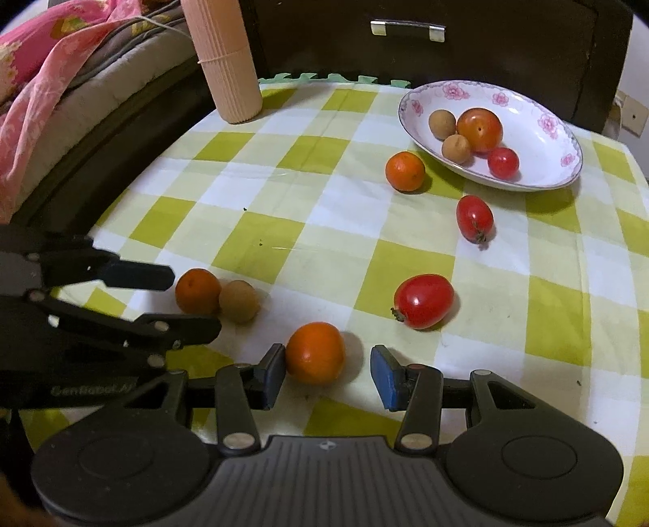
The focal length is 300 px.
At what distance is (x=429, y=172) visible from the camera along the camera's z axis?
23.9 cm

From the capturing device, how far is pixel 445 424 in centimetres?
14.1

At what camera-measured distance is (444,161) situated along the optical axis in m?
0.198

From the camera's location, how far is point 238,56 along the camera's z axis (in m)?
0.250

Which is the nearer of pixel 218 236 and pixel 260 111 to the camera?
pixel 218 236

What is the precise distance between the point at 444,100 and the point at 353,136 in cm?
11.4

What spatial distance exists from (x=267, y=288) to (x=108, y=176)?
27.3cm

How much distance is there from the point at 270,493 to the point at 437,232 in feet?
0.658

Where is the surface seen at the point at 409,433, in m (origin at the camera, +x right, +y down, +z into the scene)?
(0.019, 0.035, 0.061)

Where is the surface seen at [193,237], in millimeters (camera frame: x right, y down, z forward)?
(-111, -38, 234)

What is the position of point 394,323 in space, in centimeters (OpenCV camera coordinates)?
(4.1, 2.5, 17.8)

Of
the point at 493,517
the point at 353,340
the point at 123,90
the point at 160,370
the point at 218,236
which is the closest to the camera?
the point at 493,517

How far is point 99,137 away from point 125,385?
0.330 meters

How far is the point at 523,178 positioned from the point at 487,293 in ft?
0.401

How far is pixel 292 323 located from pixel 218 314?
0.052 metres

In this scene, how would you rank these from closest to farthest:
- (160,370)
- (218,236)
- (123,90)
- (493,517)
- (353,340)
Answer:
(493,517) < (160,370) < (353,340) < (218,236) < (123,90)

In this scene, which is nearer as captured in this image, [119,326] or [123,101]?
[119,326]

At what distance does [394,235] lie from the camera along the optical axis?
0.211m

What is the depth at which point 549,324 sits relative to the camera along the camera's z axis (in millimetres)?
157

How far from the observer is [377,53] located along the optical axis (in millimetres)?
311

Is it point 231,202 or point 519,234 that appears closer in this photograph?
point 519,234

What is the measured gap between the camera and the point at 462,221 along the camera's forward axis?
0.630 ft

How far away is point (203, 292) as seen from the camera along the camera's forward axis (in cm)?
18.0
